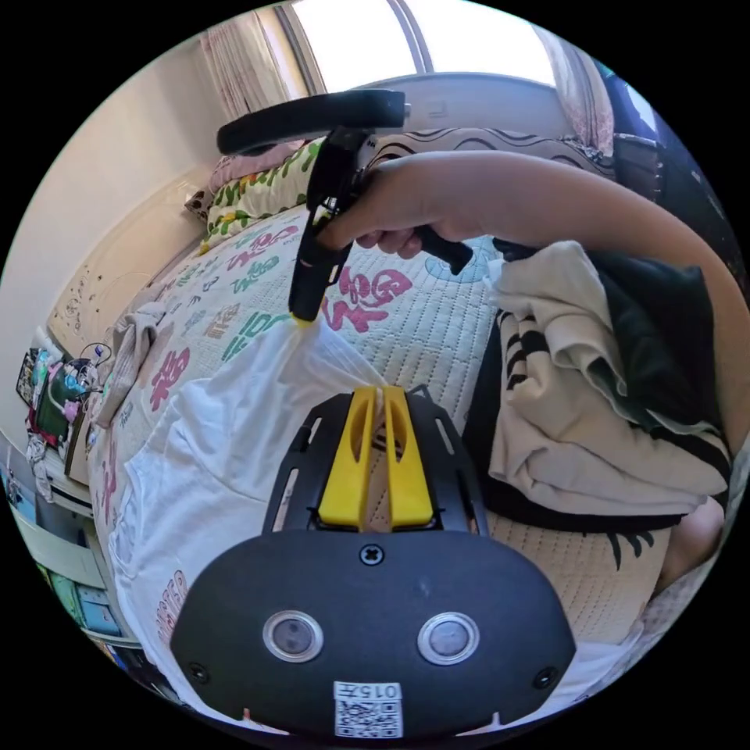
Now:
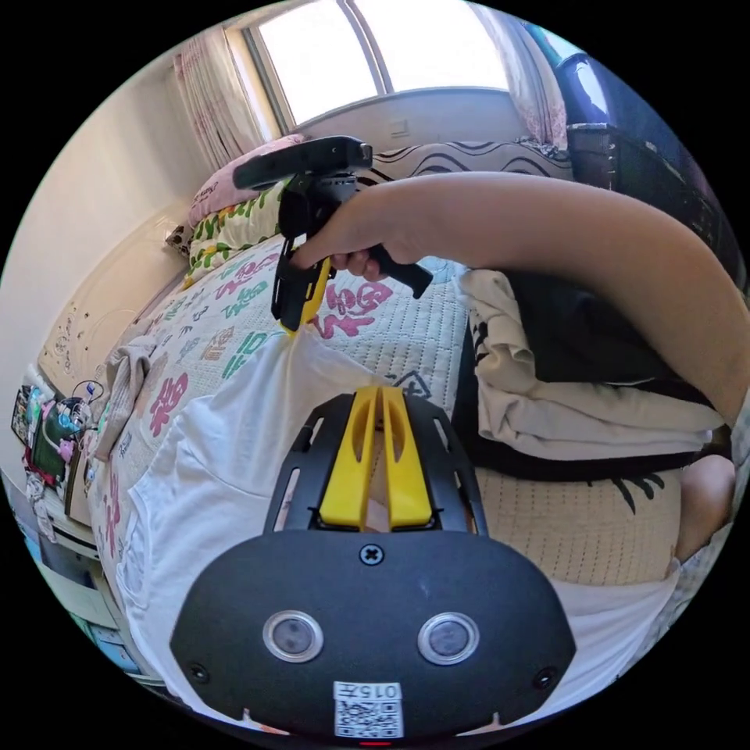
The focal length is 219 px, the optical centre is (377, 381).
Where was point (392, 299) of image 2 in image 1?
[410, 293]
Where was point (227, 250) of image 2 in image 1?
[246, 218]
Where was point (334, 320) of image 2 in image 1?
[345, 309]
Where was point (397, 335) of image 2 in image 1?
[410, 339]
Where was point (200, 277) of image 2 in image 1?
[216, 244]
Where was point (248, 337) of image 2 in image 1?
[251, 318]
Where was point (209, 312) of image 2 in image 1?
[219, 283]
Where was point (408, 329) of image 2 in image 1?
[424, 333]
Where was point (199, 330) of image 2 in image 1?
[207, 303]
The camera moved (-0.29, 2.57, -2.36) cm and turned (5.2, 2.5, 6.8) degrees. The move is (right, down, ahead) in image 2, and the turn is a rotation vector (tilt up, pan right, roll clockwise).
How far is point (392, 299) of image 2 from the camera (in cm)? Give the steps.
Same point in image 1: (410, 293)
Lens distortion: small
Without the rotation = (410, 293) rotated by (-5.2, -2.5, -6.8) degrees = (390, 313)
Shift in y = 313 - 299 = 14 px
Pixels from centre = 313 - 381 = -68 px
Depth = (focal length * move down - pixels from centre * move ahead) / shift = (219 * 2.57 - (-68) * (-2.36)) / 14 = (562.83 - 160.48) / 14 = 402.35 / 14 = 28.7 cm
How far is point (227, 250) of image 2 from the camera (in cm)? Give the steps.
Same point in image 1: (246, 218)
Lens distortion: too large to triangulate
Depth by eye ~ 88.5 cm
